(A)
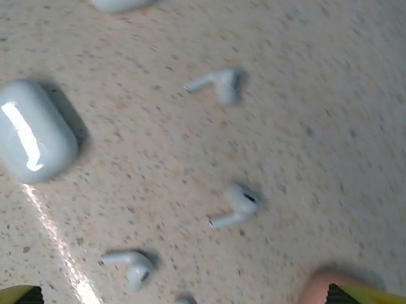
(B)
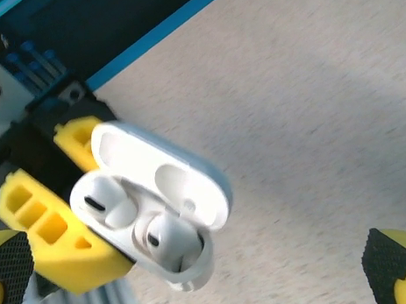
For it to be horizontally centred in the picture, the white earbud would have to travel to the right.
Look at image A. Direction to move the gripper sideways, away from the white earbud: right.
